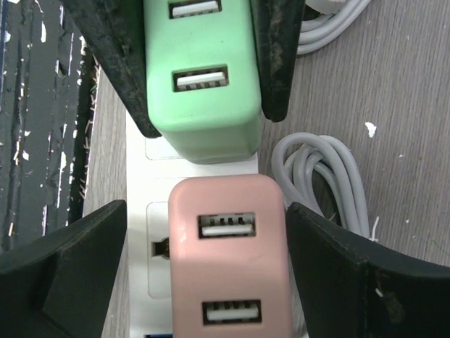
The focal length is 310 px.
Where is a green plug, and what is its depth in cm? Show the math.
Pixel: (203, 90)
Edge pixels: (147, 79), (258, 75)
Size in pixels = √((258 − 147)² + (79 − 75)²) = 111 px
Real size ≈ 2.5 cm
Distance from the camera = focal length × real size ÷ size in pixels = 310 × 2.5 ÷ 111 = 7.0 cm
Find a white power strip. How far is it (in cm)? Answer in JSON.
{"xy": [156, 168], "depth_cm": 11.4}
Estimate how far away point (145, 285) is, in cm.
10.9
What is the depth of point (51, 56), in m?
0.221
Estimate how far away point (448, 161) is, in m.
0.207
